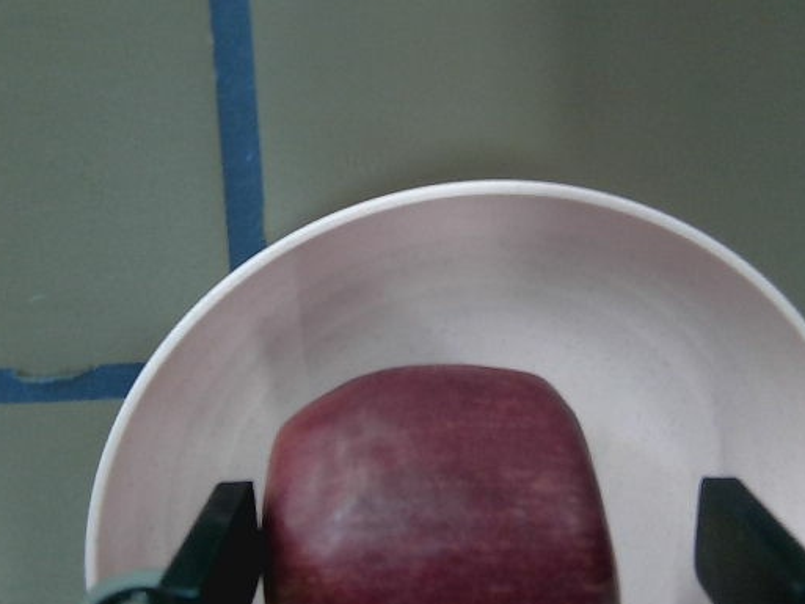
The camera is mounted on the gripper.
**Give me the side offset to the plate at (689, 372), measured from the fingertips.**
right 58 millimetres

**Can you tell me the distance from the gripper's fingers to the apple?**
36 millimetres

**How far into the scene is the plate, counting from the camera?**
193 millimetres

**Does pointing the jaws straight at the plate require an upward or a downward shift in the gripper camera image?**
up

